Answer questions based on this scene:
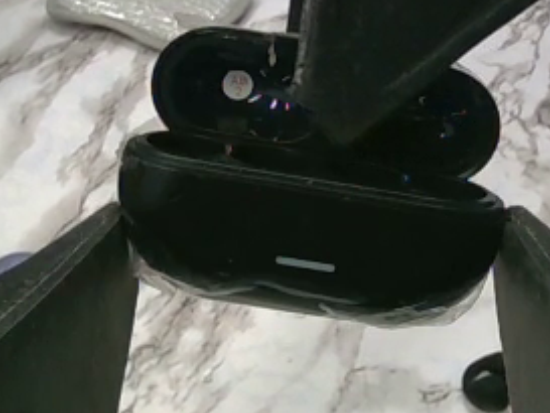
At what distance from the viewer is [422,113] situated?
0.14m

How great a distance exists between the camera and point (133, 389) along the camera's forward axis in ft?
1.23

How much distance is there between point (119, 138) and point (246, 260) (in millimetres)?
371

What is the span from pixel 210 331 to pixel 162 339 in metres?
0.02

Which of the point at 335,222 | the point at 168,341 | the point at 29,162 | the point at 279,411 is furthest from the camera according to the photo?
the point at 29,162

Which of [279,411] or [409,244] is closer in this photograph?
[409,244]

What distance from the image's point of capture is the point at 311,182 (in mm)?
129

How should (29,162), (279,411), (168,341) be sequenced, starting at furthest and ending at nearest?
(29,162) > (168,341) > (279,411)

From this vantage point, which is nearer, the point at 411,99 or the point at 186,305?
the point at 411,99

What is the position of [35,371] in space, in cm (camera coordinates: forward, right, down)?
(10.3, -2.9, 2.0)

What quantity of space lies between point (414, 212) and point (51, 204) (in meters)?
0.36

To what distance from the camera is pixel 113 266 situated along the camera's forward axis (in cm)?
13.3

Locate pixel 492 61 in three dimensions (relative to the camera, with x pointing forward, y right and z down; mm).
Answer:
(480, 136, -91)

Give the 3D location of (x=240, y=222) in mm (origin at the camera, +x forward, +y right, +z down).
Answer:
(131, -5, 2)

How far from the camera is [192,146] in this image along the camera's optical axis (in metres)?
0.14

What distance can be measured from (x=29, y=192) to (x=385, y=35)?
1.245 feet

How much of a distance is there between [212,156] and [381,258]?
1.29 inches

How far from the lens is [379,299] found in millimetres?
134

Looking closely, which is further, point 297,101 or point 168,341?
point 168,341

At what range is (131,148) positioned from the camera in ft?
0.44

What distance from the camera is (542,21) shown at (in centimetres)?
49.8

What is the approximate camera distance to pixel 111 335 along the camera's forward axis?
0.436ft
